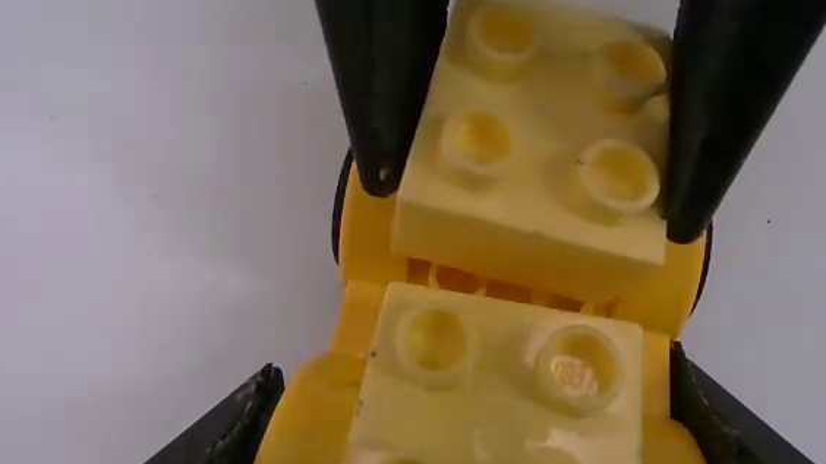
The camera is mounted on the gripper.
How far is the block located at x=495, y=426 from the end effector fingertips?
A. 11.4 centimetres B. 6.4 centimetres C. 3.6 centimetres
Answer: C.
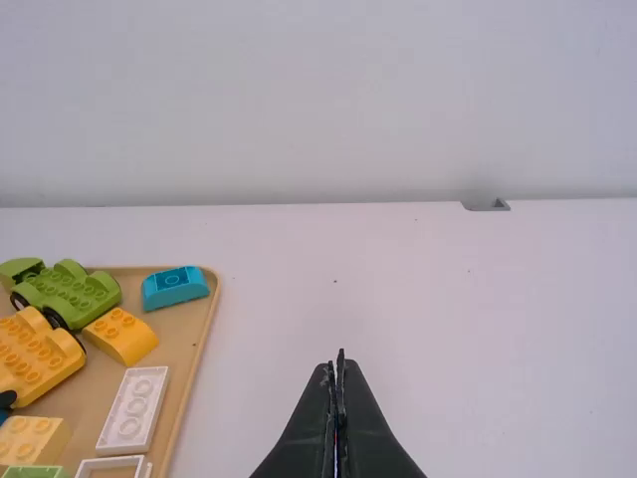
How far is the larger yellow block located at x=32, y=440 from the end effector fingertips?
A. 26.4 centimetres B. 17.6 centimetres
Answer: A.
